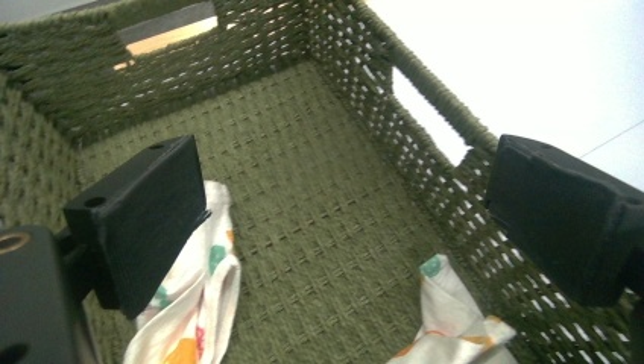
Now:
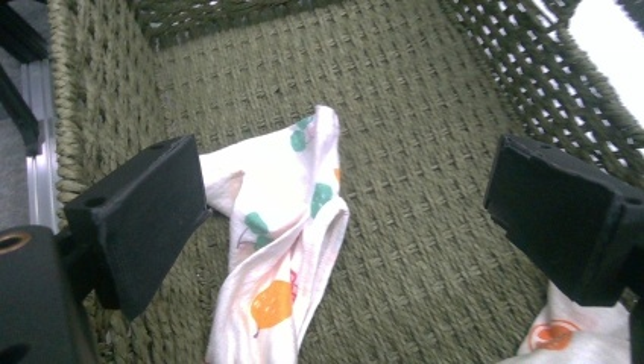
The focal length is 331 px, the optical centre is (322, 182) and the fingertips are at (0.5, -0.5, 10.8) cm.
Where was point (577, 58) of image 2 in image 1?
[402, 115]
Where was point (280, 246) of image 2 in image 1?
[181, 306]
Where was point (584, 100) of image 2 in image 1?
[417, 145]
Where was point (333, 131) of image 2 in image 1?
[221, 199]
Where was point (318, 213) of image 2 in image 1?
[214, 271]
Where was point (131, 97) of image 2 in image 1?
[39, 198]
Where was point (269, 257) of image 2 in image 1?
[172, 317]
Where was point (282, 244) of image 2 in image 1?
[184, 304]
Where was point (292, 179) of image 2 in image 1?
[192, 246]
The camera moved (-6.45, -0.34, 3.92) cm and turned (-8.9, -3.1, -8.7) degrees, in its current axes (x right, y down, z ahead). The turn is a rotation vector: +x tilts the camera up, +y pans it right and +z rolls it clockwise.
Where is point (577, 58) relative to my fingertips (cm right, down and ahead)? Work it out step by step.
Match in image 1: (402, 115)
Lens distortion: small
Corrected for the turn = (402, 115) rotated by (8.9, 3.1, 8.7) degrees = (439, 73)
Disparity in x = 439 - 577 = -138 px
Pixels from centre = 439 - 322 = 117 px
Depth = (focal length * move right - pixels from centre * move ahead) / disparity = (331 * (-6.45) - 117 * 3.92) / (-138) = (-2134.95 - 458.64) / (-138) = -2593.59 / (-138) = 18.8 cm
Right of the camera ~ 14.7 cm
Down from the camera ~ -7.1 cm
Offset = (right, down, depth) - fingertips = (14.7, -7.1, 18.8) - (0.5, -0.5, 10.8) = (14.2, -6.6, 8.0) cm
Between the fingers? no
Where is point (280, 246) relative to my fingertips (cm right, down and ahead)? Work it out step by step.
Match in image 1: (181, 306)
Lens distortion: small
Corrected for the turn = (181, 306) rotated by (8.9, 3.1, 8.7) degrees = (194, 229)
Disparity in x = 194 - 280 = -86 px
Pixels from centre = 194 - 322 = -128 px
Depth = (focal length * move right - pixels from centre * move ahead) / disparity = (331 * (-6.45) - (-128) * 3.92) / (-86) = (-2134.95 - (-501.76)) / (-86) = -1633.19 / (-86) = 19.0 cm
Right of the camera = (x - centre x) * depth / focal length = (280 - 322) * 19.0 / 331 = -2.4 cm
Down from the camera = (y - centre y) * depth / focal length = (246 - 182) * 19.0 / 331 = 3.7 cm
Offset = (right, down, depth) - fingertips = (-2.4, 3.7, 19.0) - (0.5, -0.5, 10.8) = (-2.9, 4.2, 8.2) cm
Between the fingers? no
